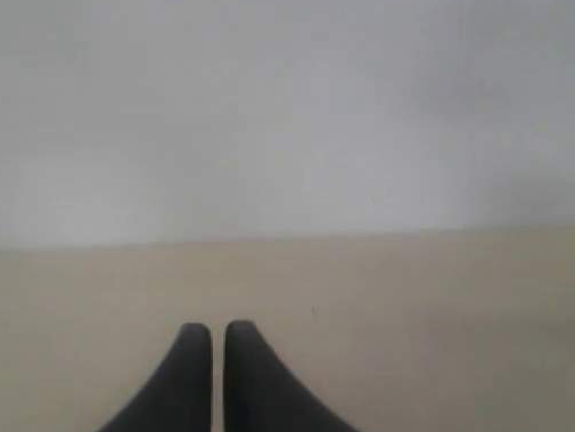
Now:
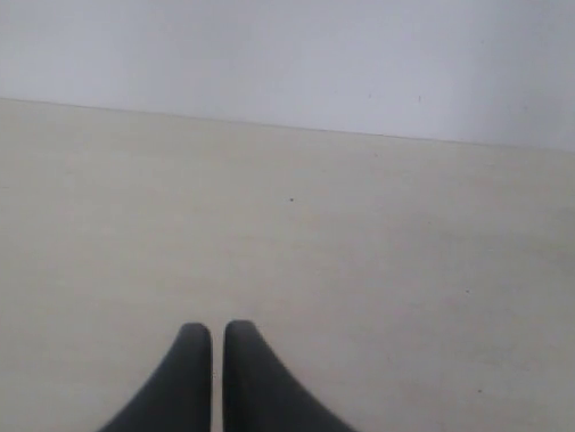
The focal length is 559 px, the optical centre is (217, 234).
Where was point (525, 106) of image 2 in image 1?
[518, 191]
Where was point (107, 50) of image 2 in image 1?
[121, 198]
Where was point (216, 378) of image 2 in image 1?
on the gripper
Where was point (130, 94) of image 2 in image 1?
[146, 232]
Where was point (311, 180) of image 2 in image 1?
[325, 292]
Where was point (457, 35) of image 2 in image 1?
[437, 140]
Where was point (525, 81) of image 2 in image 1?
[512, 169]
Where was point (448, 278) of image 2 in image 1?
[473, 379]
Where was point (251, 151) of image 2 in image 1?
[264, 270]
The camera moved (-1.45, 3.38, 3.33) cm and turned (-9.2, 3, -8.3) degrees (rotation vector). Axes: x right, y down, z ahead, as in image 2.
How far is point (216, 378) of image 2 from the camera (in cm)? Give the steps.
Match in image 1: it moves with the camera, so can't triangulate
Estimated depth: about 9.7 cm
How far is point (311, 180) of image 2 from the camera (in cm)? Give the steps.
Match in image 1: (325, 292)
Lens distortion: small
With the camera's turn undone = (325, 292) rotated by (9.2, -3, 8.3) degrees = (292, 215)
Disparity in y = 215 - 180 = 35 px
Pixels from centre = 215 - 234 = -19 px
Depth = (focal length * move down - pixels from centre * move ahead) / disparity = (559 * 3.38 - (-19) * 3.33) / 35 = (1889.42 - (-63.27)) / 35 = 1952.69 / 35 = 55.8 cm
